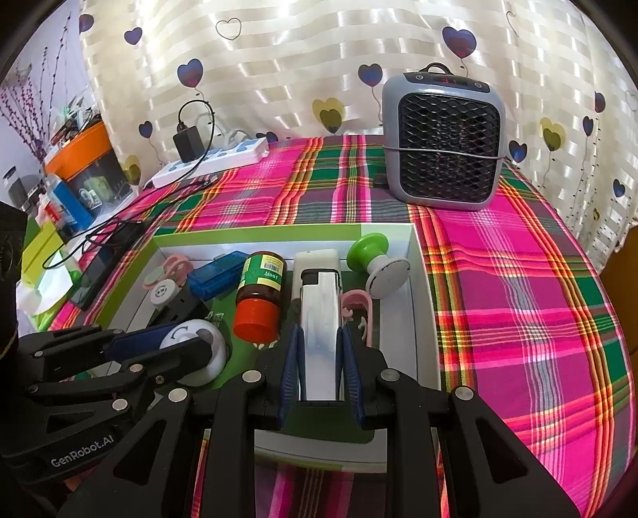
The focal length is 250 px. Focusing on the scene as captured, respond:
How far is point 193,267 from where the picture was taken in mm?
210

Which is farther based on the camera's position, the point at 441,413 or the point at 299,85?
the point at 299,85

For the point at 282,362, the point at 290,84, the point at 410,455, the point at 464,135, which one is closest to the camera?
the point at 410,455

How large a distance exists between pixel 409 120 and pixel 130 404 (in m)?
0.25

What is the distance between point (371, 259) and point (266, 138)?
414 millimetres

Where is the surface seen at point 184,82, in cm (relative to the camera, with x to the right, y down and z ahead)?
(-27.4, -38.1, 34.2)

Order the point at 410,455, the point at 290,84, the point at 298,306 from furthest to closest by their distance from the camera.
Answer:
the point at 290,84 > the point at 298,306 > the point at 410,455

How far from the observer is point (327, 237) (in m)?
0.17

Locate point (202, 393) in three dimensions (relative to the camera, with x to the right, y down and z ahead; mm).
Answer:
(-40, 44, 71)

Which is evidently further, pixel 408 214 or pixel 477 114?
pixel 408 214

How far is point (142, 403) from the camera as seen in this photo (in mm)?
70

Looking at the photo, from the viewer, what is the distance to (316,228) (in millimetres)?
172

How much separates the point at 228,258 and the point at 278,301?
0.06 meters

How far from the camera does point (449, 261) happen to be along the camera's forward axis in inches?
6.77

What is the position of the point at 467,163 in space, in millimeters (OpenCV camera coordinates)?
(131, -90, 171)

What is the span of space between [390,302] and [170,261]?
0.19m

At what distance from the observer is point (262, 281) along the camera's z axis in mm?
146

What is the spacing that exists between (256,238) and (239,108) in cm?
37.5

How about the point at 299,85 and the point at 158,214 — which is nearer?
the point at 158,214

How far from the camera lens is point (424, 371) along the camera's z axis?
108 mm

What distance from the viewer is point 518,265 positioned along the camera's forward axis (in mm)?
157

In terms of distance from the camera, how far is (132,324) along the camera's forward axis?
0.566ft

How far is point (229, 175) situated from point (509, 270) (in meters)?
0.39
